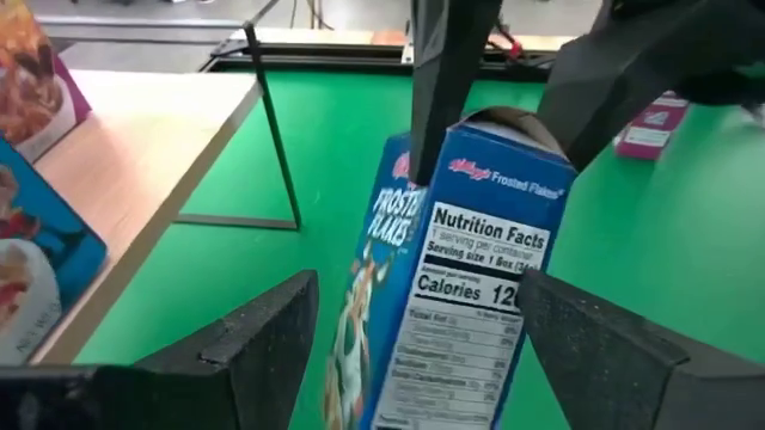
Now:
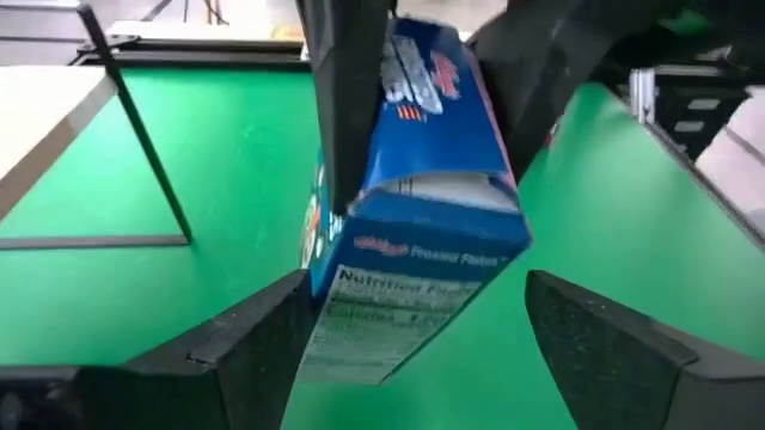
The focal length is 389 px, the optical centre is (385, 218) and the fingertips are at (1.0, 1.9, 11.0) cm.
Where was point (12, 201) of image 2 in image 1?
[195, 184]
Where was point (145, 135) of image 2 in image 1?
[278, 131]
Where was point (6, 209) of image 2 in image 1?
[191, 191]
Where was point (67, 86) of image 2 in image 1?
[229, 90]
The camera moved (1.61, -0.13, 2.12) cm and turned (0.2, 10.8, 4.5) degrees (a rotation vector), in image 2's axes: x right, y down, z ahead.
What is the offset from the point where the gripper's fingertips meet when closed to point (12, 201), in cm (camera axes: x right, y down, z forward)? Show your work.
Same point in image 1: (195, 184)
Lens distortion: small
Corrected for the turn = (195, 184) rotated by (-0.2, -10.8, -4.5) degrees = (91, 201)
Shift in x = 91 - 12 = 79 px
Pixels from centre = 91 - 385 = -294 px
Depth = (focal length × move right - pixels from centre × move ahead) / shift = (389 × 1.61 - (-294) × 2.12) / 79 = (626.29 - (-623.28)) / 79 = 1249.57 / 79 = 15.8 cm
Right of the camera ≈ -15.4 cm
Down from the camera ≈ -0.7 cm
From the fingertips = (right, down, depth) - fingertips = (-15.4, -0.7, 15.8) - (1.0, 1.9, 11.0) = (-16.4, -2.6, 4.8) cm
Would the fingertips close on that exact spot? no
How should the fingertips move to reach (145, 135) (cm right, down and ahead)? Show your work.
Same point in image 1: (278, 131)
Lens distortion: small
Corrected for the turn = (278, 131) rotated by (-0.2, -10.8, -4.5) degrees = (187, 138)
Shift in x = 187 - 145 = 42 px
Pixels from centre = 187 - 385 = -198 px
Depth = (focal length × move right - pixels from centre × move ahead) / shift = (389 × 1.61 - (-198) × 2.12) / 42 = (626.29 - (-419.76)) / 42 = 1046.05 / 42 = 24.9 cm
Right of the camera ≈ -15.6 cm
Down from the camera ≈ -5.4 cm
From the fingertips = (right, down, depth) - fingertips = (-15.6, -5.4, 24.9) - (1.0, 1.9, 11.0) = (-16.6, -7.3, 13.9) cm
Would the fingertips close on that exact spot? no
